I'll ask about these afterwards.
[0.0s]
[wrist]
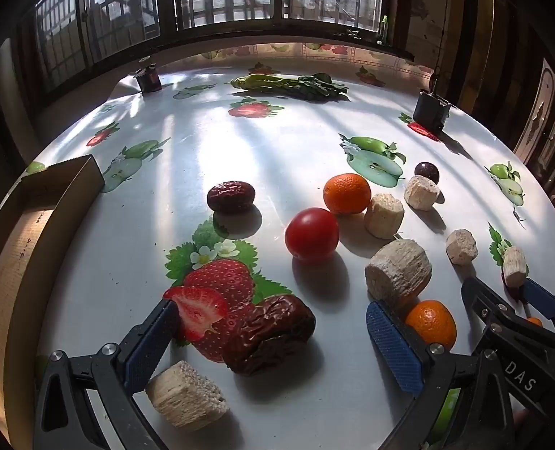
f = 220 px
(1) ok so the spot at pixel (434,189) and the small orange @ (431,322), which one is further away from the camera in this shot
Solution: The spot at pixel (434,189).
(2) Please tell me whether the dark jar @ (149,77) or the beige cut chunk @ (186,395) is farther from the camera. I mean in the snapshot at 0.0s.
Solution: The dark jar.
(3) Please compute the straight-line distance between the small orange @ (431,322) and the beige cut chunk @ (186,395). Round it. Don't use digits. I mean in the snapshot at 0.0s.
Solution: Eleven centimetres.
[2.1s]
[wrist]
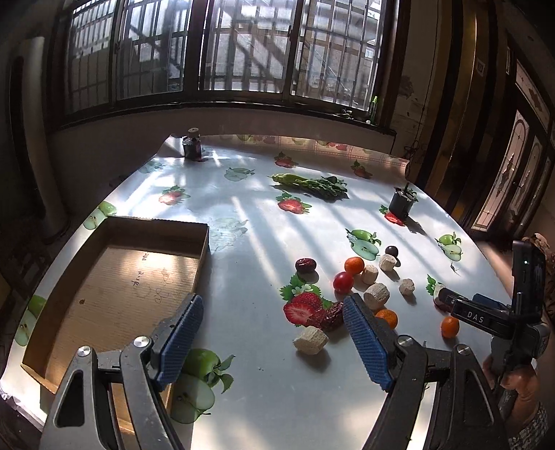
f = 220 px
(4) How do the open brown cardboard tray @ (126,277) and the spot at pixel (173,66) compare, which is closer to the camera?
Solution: The open brown cardboard tray @ (126,277).
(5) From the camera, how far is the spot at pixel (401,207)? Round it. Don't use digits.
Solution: Fifty centimetres.
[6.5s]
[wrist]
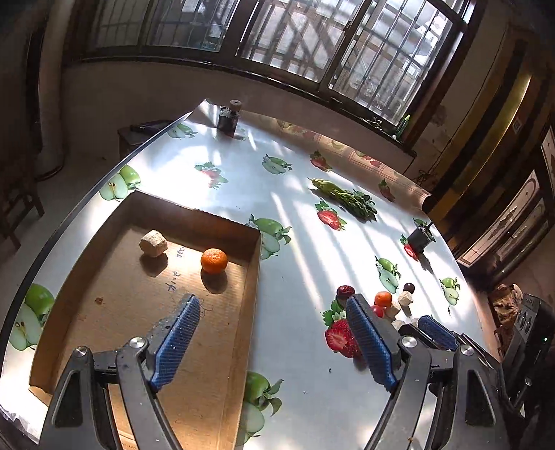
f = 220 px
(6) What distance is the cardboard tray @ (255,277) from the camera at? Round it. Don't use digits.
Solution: Twenty-six centimetres.
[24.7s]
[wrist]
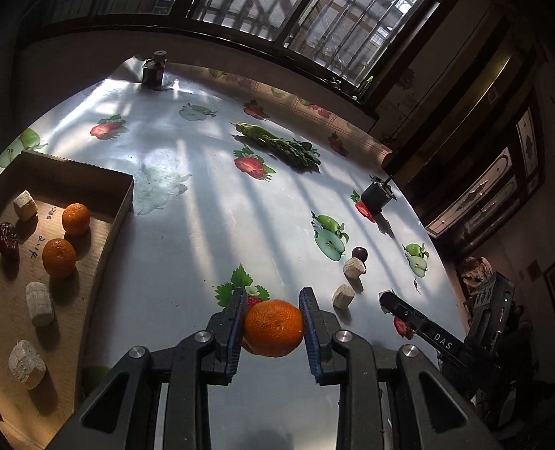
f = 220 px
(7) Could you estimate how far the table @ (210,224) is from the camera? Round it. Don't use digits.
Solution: Twenty-five centimetres.
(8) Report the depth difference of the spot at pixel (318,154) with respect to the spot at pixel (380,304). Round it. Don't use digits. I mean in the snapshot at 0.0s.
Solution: Ten centimetres.
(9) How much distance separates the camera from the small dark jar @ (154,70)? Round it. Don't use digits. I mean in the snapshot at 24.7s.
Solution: Thirty-eight centimetres.
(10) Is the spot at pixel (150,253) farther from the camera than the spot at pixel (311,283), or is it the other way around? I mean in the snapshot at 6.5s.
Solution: The spot at pixel (311,283).
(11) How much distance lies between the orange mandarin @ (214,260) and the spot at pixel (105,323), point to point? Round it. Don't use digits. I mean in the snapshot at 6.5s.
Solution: Fifteen centimetres.
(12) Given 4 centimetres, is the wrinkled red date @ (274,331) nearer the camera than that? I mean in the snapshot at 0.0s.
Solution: No.
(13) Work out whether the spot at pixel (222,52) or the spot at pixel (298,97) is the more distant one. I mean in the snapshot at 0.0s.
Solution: The spot at pixel (222,52).
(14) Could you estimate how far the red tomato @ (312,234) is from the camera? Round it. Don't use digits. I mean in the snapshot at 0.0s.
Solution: Eleven centimetres.
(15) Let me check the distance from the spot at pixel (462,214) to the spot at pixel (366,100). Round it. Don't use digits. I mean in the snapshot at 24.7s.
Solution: Two hundred twenty-six centimetres.
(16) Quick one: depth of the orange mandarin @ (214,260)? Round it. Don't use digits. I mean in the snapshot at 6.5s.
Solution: Twenty-six centimetres.
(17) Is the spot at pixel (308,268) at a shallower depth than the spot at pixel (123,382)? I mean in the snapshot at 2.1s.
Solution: No.
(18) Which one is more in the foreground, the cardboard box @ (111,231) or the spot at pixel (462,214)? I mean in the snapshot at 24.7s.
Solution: The cardboard box @ (111,231).
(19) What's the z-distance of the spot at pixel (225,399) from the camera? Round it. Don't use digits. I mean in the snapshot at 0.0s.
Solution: Eight centimetres.
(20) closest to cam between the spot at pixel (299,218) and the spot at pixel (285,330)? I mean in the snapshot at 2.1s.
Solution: The spot at pixel (285,330).
